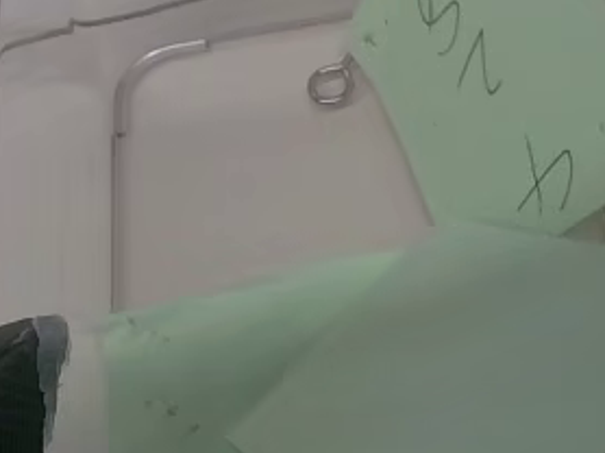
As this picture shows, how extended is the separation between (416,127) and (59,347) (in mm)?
88

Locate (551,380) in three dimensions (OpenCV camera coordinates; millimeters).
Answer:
(27, 17, 92)

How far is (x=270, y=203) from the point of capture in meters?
0.18

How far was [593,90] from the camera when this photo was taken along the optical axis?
0.12 m

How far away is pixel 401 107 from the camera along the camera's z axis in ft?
0.56

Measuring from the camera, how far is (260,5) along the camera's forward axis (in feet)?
0.66

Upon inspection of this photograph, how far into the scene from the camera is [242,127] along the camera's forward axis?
0.19 metres

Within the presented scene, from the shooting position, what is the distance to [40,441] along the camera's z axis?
0.09 m

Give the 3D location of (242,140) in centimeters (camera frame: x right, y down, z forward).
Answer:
(-1.3, -1.8, 18.6)

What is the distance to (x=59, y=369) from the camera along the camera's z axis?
0.10 metres

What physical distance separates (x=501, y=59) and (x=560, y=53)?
1.3 cm

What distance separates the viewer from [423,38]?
16.1 centimetres

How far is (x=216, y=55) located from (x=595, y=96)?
0.324 feet

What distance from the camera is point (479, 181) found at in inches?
5.84

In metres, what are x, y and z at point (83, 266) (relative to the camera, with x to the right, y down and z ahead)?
(-0.045, 0.008, 0.176)

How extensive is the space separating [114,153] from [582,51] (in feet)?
0.34

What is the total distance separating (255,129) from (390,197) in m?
0.04

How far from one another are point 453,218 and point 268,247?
3.7 centimetres
